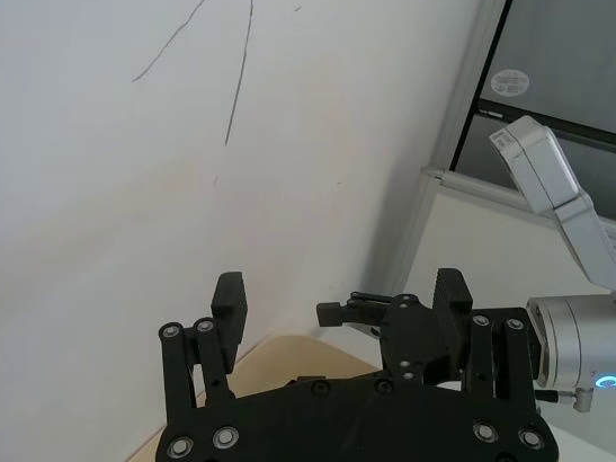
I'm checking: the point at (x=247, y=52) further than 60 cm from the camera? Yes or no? No.
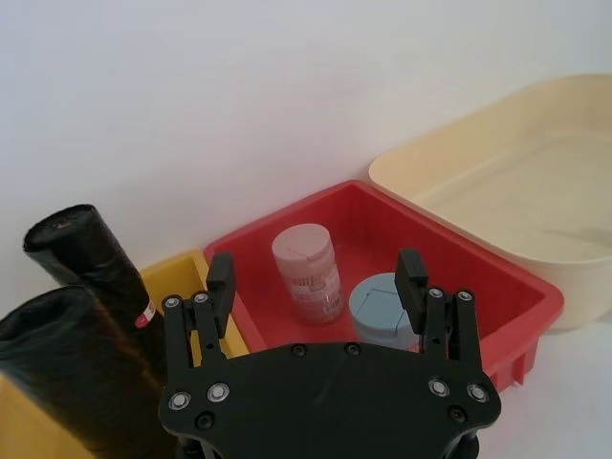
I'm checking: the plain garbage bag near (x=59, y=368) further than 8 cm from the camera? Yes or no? Yes.
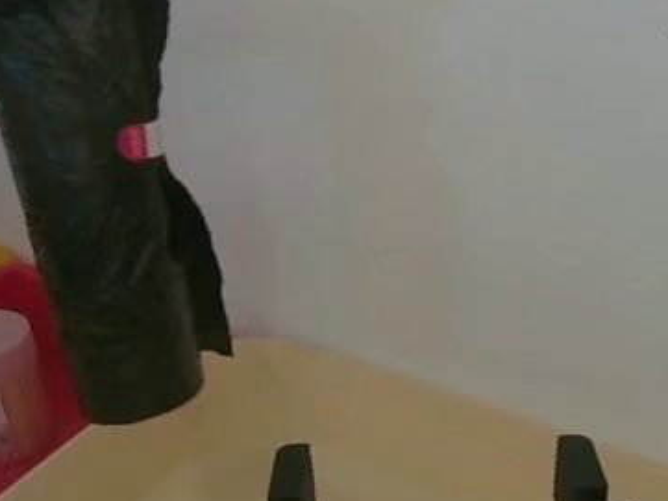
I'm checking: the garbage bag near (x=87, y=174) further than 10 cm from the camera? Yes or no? Yes.
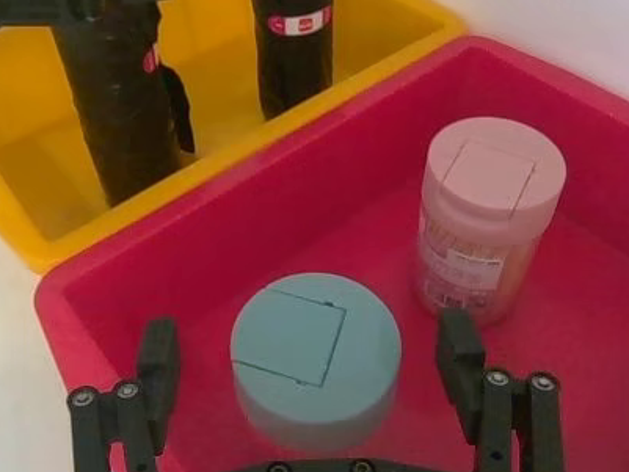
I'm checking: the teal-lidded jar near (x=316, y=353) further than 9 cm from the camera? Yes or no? Yes.
